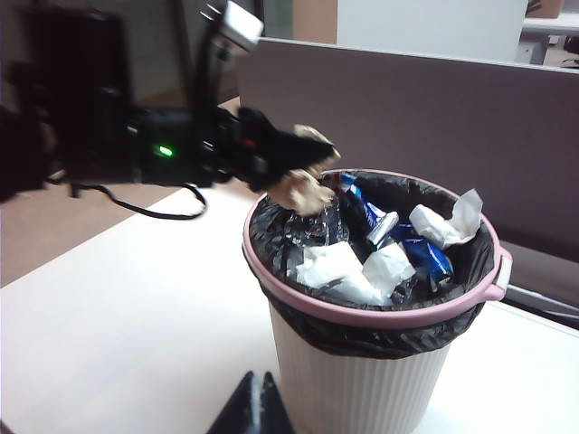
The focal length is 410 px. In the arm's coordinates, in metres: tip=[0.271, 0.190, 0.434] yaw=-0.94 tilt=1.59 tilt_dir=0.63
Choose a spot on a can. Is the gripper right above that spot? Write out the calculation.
Can: pixel (362, 384)
Going straight down, the gripper lands: below the picture
Gap right in the picture ≈ 0.051 m
Gap up in the picture ≈ 0.193 m
Picture right, in the arm's axes = (cos(yaw), sin(yaw)) = (cos(-0.94), sin(-0.94)) = (0.590, -0.808)
Picture up, in the arm's axes = (-sin(yaw), cos(yaw)) = (0.808, 0.590)
Move = gap right · picture right + gap up · picture up = 0.051 · (0.590, -0.808) + 0.193 · (0.808, 0.590) = (0.186, 0.073) m
New position = tip + move = (0.271, 0.190) + (0.186, 0.073) = (0.457, 0.263) m
Distance to move = √(0.186² + 0.073²) = 0.200 m
Lined up (within 0.02 m)? 0.200 ≥ 0.02, so no
